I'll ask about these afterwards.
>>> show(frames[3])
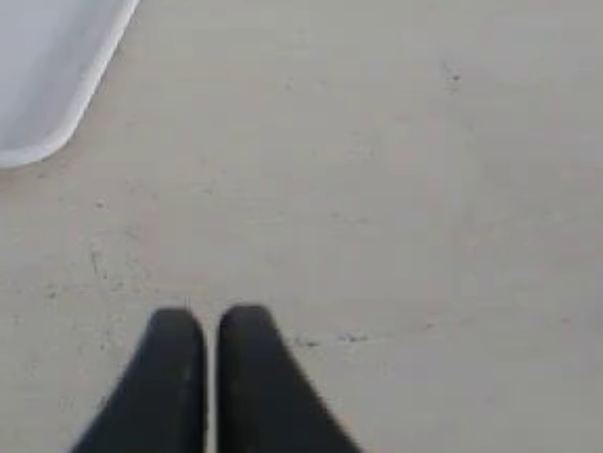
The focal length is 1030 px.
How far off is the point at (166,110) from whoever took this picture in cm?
44.7
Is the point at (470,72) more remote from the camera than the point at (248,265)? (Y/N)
Y
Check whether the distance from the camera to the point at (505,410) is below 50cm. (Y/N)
Y
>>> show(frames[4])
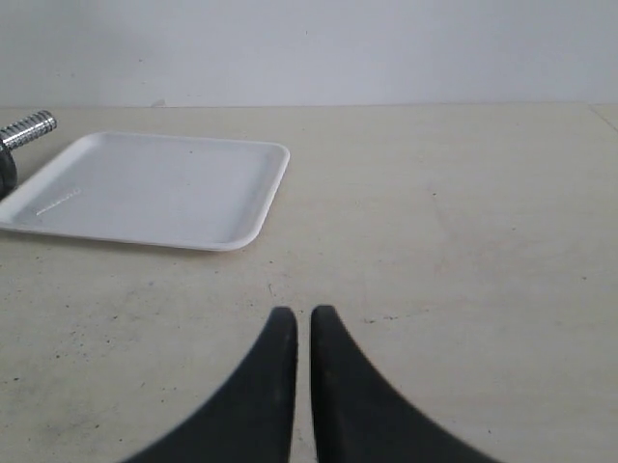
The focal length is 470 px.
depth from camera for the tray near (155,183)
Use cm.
50.6
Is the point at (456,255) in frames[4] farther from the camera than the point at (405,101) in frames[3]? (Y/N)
N
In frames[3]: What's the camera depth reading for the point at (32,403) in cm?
32.6
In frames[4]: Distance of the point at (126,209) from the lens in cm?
46.8
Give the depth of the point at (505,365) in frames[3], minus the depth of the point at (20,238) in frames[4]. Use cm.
-7.4
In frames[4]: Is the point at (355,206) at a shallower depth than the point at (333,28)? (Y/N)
Y
